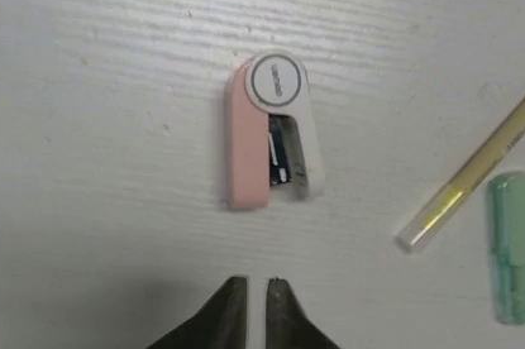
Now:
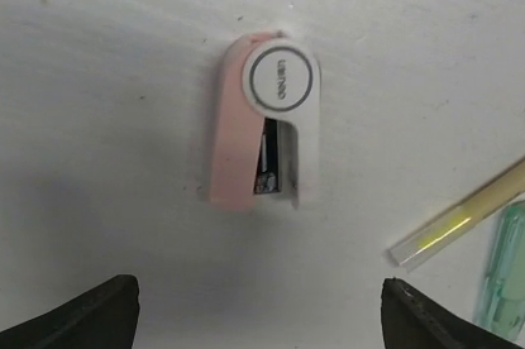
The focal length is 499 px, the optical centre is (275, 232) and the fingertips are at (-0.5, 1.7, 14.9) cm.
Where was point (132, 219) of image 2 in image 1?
[167, 237]
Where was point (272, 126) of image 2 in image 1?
[275, 126]
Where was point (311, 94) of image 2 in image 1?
[302, 89]
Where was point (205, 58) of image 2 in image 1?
[213, 90]
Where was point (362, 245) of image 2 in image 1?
[373, 236]
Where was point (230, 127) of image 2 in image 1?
[243, 129]
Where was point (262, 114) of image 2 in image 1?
[266, 111]
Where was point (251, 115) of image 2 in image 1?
[257, 114]
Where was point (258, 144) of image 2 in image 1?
[267, 140]
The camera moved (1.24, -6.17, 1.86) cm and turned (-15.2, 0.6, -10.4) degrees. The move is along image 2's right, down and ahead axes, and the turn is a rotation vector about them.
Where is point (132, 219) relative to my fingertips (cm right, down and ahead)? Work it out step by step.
Match in image 1: (167, 237)
Lens distortion: small
With the camera's turn undone = (167, 237) rotated by (15.2, -0.6, 10.4) degrees = (170, 81)
Disparity in y = 81 - 219 = -138 px
Pixels from centre = 81 - 232 = -151 px
Depth = (focal length · move down - pixels from centre · move ahead) / disparity = (499 · (-6.17) - (-151) · 1.86) / (-138) = (-3078.83 - (-280.86)) / (-138) = -2797.97 / (-138) = 20.3 cm
Right of the camera = (x - centre x) · depth / focal length = (132 - 275) · 20.3 / 499 = -5.8 cm
Down from the camera = (y - centre y) · depth / focal length = (219 - 232) · 20.3 / 499 = -0.5 cm
From the fingertips = (right, down, depth) - fingertips = (-5.8, -0.5, 20.3) - (-0.5, 1.7, 14.9) = (-5.3, -2.2, 5.4) cm
Would the fingertips close on that exact spot? no
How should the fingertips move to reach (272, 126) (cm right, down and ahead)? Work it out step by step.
Match in image 1: (275, 126)
Lens distortion: small
With the camera's turn undone = (275, 126) rotated by (15.2, -0.6, 10.4) degrees = (303, -22)
Disparity in y = -22 - 126 = -148 px
Pixels from centre = -22 - 232 = -254 px
Depth = (focal length · move down - pixels from centre · move ahead) / disparity = (499 · (-6.17) - (-254) · 1.86) / (-148) = (-3078.83 - (-472.44)) / (-148) = -2606.39 / (-148) = 17.6 cm
Right of the camera = (x - centre x) · depth / focal length = (272 - 275) · 17.6 / 499 = -0.1 cm
Down from the camera = (y - centre y) · depth / focal length = (126 - 232) · 17.6 / 499 = -3.7 cm
From the fingertips = (right, down, depth) - fingertips = (-0.1, -3.7, 17.6) - (-0.5, 1.7, 14.9) = (0.4, -5.4, 2.7) cm
Would the fingertips close on that exact spot? no
